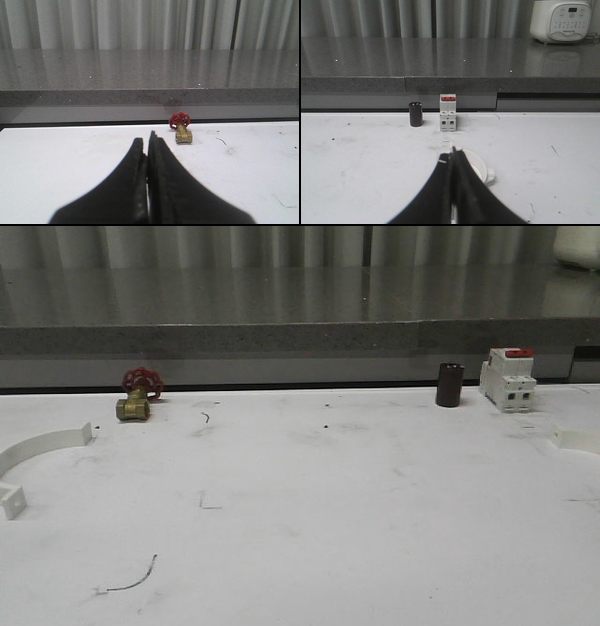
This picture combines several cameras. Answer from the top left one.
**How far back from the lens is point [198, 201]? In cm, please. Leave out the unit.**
6.6

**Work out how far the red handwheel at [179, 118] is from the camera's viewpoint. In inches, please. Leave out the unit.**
20.9

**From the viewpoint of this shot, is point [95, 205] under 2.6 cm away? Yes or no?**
no

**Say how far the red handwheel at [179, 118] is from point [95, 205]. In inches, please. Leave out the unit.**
18.7

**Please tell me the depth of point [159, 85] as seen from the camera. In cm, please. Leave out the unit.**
58.5

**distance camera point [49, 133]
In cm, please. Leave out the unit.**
53.6

